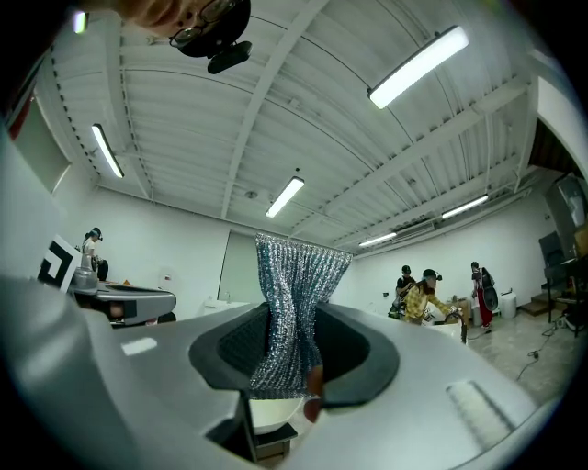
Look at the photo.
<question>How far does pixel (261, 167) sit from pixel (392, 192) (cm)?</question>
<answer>238 centimetres</answer>
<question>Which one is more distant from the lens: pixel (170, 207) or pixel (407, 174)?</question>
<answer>Pixel (170, 207)</answer>
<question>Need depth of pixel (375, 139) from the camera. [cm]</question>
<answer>138 centimetres</answer>
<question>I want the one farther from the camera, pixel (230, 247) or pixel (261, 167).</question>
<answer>Pixel (230, 247)</answer>
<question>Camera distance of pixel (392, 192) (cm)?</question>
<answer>224 centimetres</answer>
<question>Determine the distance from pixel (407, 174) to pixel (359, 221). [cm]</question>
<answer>167 centimetres</answer>
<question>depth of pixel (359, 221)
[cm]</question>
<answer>333 centimetres</answer>
